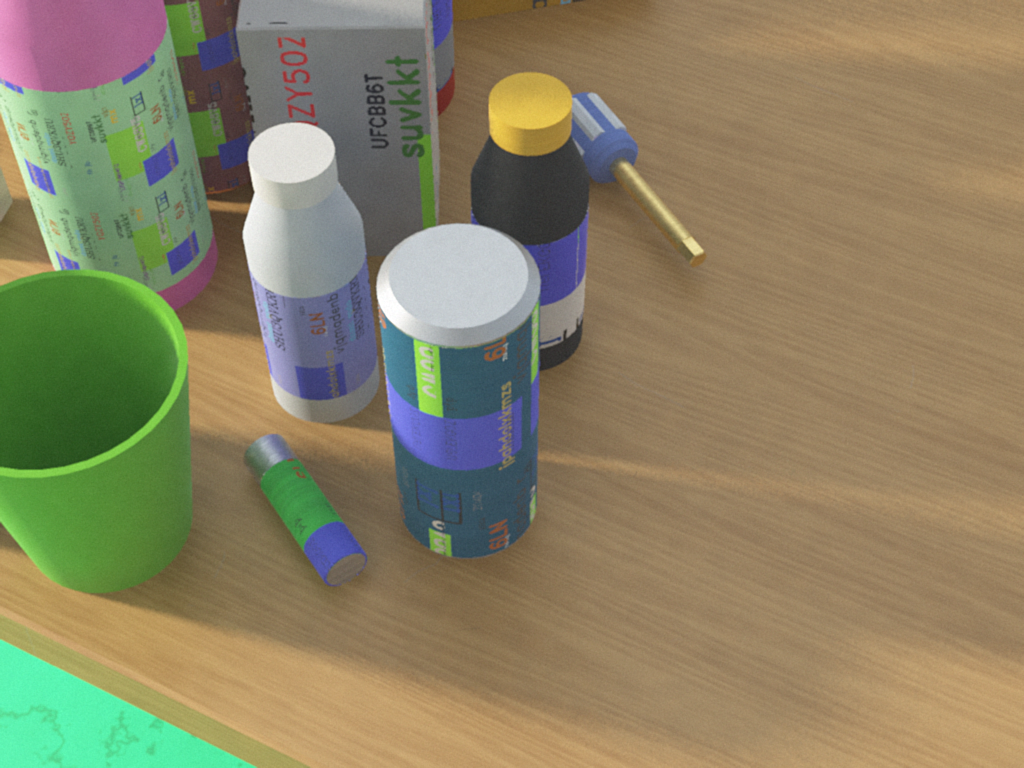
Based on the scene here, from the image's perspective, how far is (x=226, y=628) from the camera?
58.6 cm

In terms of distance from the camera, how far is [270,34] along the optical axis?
23.68 inches

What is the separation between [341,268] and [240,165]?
15.5cm

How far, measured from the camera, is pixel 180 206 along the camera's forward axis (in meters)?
0.646

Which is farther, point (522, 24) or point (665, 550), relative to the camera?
point (522, 24)

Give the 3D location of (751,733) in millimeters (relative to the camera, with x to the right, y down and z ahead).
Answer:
(84, 123, 560)

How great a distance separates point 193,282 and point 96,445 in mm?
91

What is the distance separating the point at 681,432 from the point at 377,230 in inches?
6.25

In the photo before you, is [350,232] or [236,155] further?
[236,155]

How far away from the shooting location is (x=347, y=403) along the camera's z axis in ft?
2.095

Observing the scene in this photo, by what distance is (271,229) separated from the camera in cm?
56.6

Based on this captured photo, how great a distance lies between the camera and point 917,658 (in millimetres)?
578

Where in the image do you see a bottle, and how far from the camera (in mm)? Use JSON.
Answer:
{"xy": [310, 277], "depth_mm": 575}

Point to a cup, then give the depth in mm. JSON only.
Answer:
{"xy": [79, 408], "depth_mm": 609}

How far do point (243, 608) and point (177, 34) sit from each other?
0.769 ft

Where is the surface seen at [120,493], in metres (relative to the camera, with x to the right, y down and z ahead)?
(-0.132, 0.037, 0.538)

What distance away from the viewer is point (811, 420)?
2.113ft

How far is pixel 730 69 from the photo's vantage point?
775 millimetres

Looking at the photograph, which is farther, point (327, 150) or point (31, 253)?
point (31, 253)
